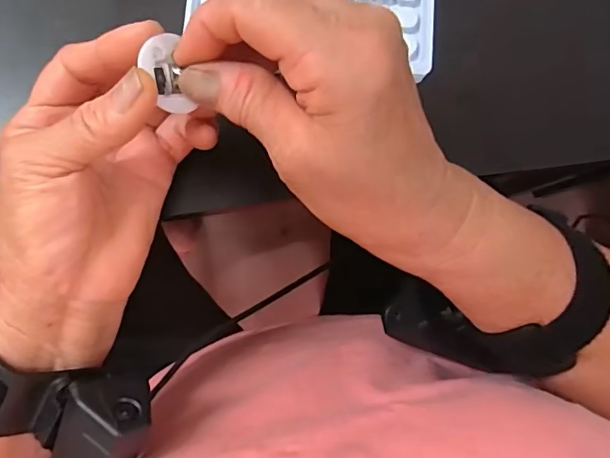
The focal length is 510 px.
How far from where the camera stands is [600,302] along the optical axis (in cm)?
24.1

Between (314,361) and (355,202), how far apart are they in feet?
0.469

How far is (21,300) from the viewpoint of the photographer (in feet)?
0.665

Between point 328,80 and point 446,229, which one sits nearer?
point 328,80

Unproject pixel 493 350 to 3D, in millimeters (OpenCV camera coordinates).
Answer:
(89, 58, 261)

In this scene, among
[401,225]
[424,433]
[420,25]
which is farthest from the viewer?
[420,25]

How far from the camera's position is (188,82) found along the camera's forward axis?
202 mm

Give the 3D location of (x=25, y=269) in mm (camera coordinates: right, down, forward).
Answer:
(-116, 16, 198)

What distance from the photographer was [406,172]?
188 mm

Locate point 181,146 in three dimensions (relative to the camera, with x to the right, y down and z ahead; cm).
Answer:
(-6.3, -4.2, 24.7)

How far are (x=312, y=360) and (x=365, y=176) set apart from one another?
157mm

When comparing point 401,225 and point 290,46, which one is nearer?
point 290,46

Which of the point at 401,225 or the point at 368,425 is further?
the point at 368,425

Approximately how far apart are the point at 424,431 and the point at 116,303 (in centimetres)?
14.5

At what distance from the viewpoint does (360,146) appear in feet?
0.574

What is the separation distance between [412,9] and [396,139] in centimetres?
13.3

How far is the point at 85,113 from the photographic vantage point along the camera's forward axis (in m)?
0.193

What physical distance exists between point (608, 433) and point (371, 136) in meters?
0.169

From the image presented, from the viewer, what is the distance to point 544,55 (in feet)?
0.969

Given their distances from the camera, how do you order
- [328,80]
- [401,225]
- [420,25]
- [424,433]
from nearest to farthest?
[328,80] → [401,225] → [424,433] → [420,25]

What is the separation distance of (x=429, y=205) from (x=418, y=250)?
0.019 m

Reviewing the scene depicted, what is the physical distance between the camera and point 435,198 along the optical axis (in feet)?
0.663

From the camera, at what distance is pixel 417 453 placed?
210mm
